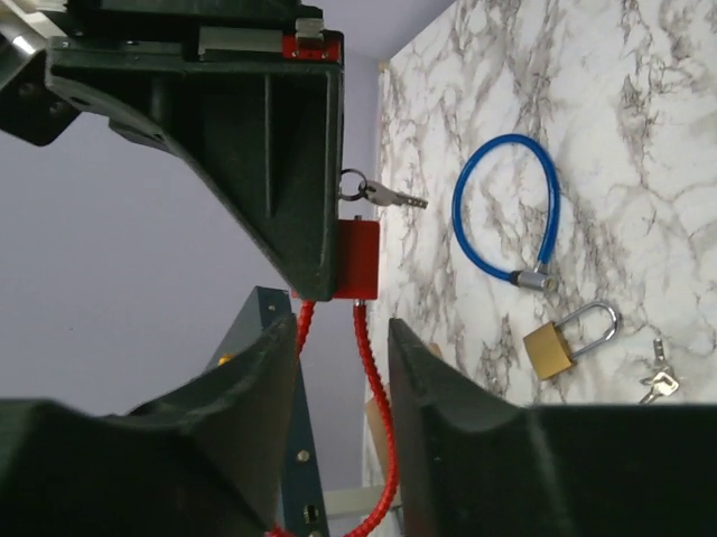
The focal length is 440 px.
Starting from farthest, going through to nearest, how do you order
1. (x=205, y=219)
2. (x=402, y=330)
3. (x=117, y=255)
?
1. (x=205, y=219)
2. (x=117, y=255)
3. (x=402, y=330)

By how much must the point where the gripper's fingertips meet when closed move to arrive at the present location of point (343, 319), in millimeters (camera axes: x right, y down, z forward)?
(-29, 70, 710)

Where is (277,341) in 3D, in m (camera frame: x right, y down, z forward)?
(-0.022, 0.018, 0.116)

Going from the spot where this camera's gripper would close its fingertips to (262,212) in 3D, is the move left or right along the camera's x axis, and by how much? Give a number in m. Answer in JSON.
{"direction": "left", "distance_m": 0.030}

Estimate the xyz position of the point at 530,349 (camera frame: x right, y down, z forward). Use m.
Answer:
(0.204, 0.092, 0.529)

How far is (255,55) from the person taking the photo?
14.8cm

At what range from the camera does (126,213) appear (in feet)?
2.228

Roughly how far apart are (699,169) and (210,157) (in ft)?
1.499

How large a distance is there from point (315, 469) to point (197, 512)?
1.251 feet

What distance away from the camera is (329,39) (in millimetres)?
151

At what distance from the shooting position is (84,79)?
149 millimetres

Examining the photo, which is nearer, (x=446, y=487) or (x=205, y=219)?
(x=446, y=487)

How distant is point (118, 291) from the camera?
0.661 meters

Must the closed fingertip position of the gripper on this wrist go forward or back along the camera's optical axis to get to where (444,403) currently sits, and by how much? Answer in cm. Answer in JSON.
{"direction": "back", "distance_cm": 7.2}

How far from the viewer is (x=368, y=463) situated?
2.680 ft

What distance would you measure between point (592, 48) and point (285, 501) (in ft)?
1.982

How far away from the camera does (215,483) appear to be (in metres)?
0.062

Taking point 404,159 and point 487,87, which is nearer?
point 487,87

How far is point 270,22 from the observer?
146mm

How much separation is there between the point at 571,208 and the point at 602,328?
14.6 centimetres

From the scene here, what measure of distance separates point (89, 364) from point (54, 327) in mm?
70

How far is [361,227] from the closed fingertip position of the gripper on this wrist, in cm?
4.0

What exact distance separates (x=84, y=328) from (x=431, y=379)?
2.251 ft

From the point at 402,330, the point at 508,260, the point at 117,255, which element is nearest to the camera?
the point at 402,330

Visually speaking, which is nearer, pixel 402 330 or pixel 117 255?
pixel 402 330

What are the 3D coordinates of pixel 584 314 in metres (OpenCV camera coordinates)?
(0.251, 0.046, 0.492)

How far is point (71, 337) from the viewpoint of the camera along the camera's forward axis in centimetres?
62.3
